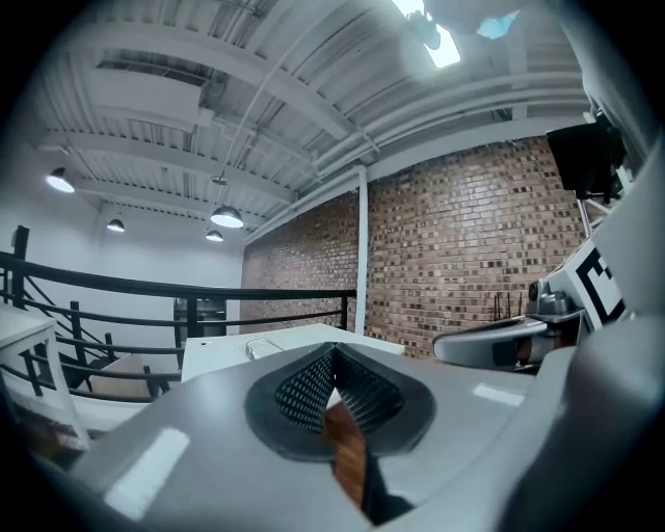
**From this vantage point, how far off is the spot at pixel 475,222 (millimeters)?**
1032

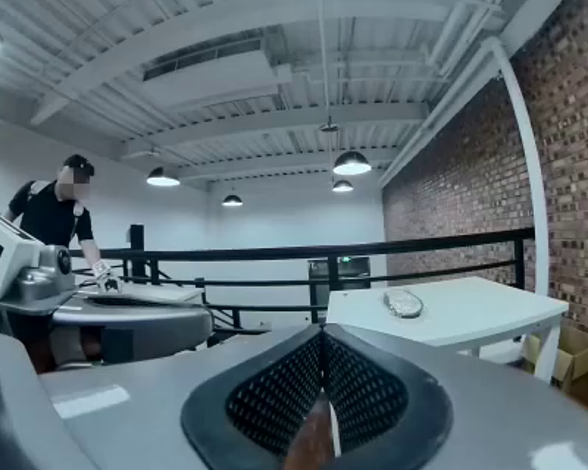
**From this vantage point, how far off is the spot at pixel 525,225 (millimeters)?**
1203

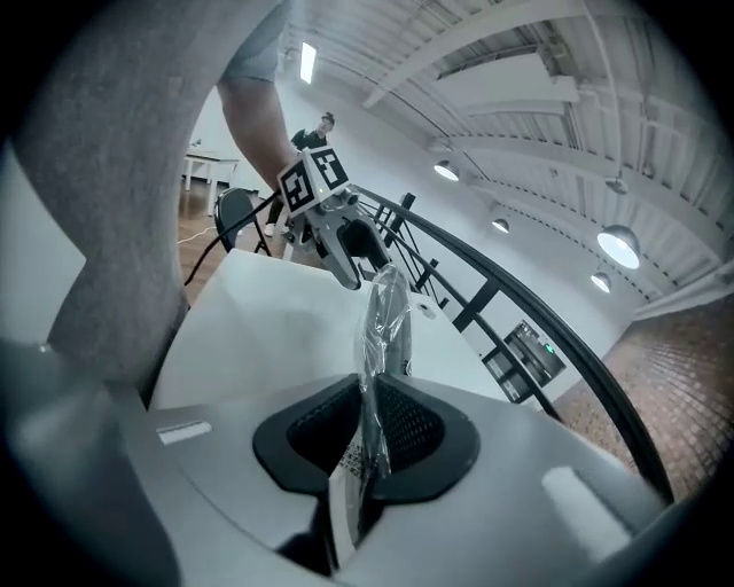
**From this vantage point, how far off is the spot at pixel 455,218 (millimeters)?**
5066

